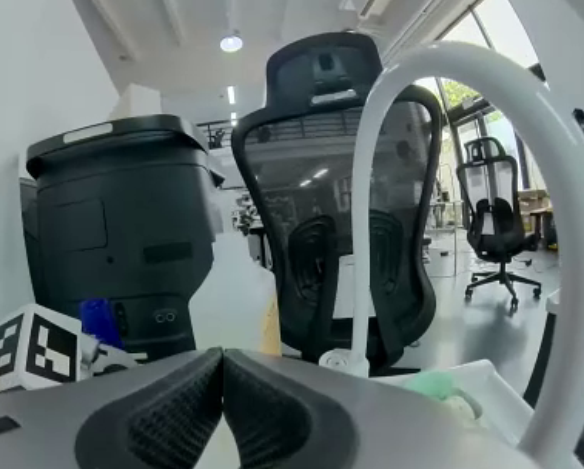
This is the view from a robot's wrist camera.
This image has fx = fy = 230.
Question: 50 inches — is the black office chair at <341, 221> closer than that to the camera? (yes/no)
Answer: yes

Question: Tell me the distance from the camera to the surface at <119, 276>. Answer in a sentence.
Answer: Its depth is about 17.7 inches.

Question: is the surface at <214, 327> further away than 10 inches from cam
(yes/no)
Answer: no

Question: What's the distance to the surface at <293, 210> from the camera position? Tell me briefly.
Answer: Depth: 24.3 inches.

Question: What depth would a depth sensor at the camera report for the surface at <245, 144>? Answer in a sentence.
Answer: The surface at <245, 144> sits about 21.9 inches away.

